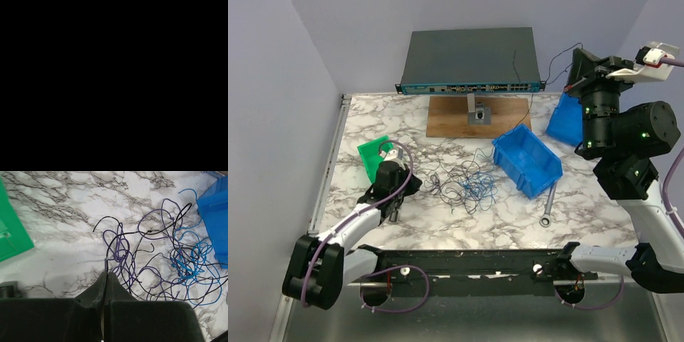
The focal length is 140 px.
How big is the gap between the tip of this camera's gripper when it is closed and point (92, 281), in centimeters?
5.7

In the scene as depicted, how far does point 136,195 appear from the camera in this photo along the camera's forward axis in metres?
0.23

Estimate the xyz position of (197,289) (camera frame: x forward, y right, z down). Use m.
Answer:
(0.330, 0.197, 0.075)

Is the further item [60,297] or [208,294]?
[208,294]

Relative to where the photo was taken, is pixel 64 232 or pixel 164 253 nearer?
pixel 64 232

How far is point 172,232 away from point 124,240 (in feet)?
0.39

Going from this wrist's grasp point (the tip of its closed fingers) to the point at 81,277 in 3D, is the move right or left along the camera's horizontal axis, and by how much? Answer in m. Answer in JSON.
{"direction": "left", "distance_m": 0.039}

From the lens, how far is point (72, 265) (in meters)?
0.18

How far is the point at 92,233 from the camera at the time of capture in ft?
0.64

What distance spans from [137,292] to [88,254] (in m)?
0.11

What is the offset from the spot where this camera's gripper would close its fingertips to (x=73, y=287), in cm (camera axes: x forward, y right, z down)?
(3.6, -4.9, 2.0)

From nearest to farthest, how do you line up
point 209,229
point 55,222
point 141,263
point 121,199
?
1. point 55,222
2. point 121,199
3. point 141,263
4. point 209,229

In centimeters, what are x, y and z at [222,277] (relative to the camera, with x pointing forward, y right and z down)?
(38.9, 30.2, 5.4)

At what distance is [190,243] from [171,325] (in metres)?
0.33

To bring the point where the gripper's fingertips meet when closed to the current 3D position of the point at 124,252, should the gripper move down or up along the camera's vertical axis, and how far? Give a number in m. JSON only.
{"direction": "up", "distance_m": 0.028}

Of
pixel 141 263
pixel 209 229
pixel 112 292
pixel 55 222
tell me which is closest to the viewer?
pixel 112 292

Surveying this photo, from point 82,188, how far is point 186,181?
241 millimetres

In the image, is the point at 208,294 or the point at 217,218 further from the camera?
the point at 208,294

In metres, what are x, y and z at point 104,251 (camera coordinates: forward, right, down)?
(0.207, -0.015, -0.010)

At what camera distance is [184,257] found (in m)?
0.30

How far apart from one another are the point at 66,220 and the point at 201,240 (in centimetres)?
31.1

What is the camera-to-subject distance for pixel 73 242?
0.18m

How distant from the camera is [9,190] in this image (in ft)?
0.49

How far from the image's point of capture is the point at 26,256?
157 mm

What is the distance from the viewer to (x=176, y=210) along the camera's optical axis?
0.937ft

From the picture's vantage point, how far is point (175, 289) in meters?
0.29

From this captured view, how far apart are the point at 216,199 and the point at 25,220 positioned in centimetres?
34.5
